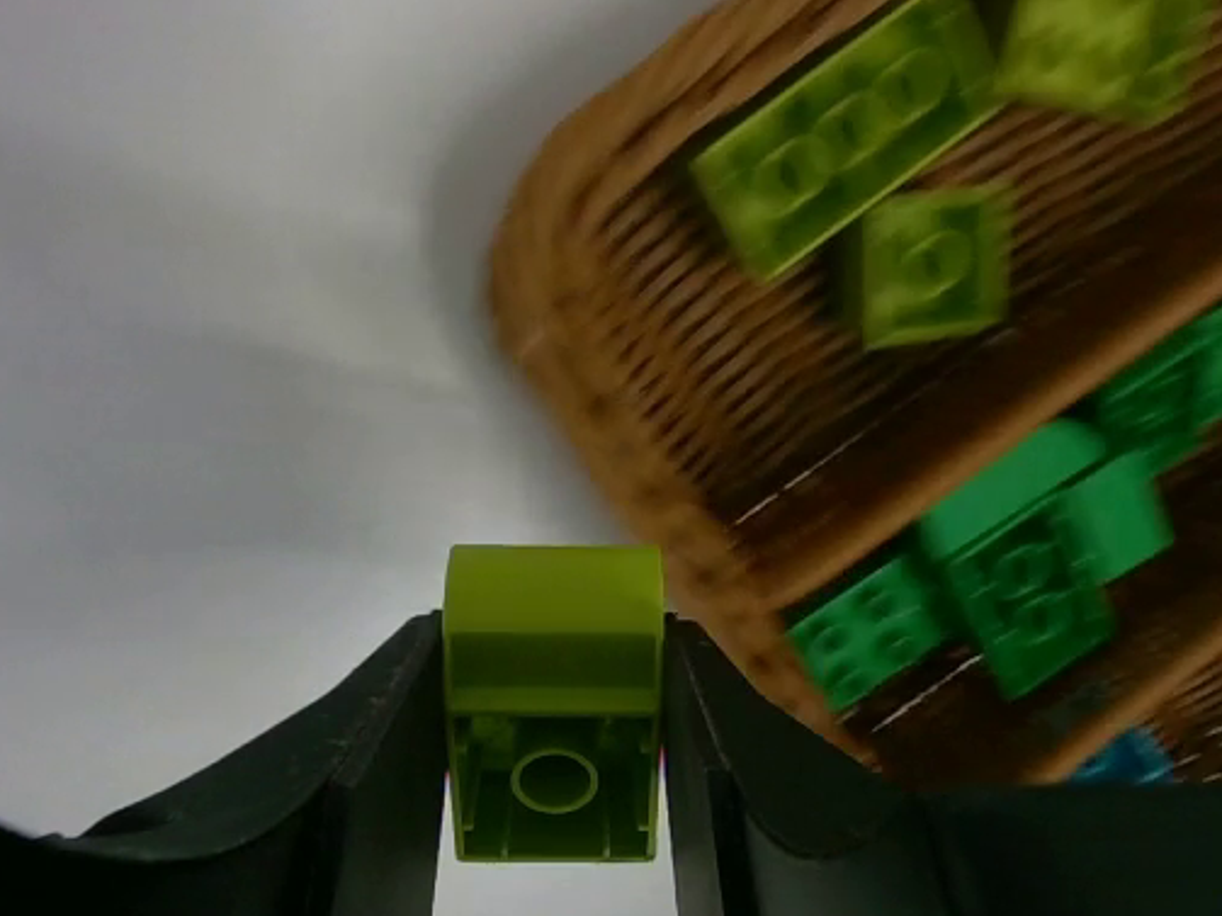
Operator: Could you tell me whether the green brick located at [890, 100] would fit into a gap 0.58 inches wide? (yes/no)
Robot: no
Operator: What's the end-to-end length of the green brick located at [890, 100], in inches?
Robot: ~2.9 inches
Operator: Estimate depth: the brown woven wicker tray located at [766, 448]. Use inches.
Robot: ~9.7 inches
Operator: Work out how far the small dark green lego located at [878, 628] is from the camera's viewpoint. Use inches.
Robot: ~10.2 inches
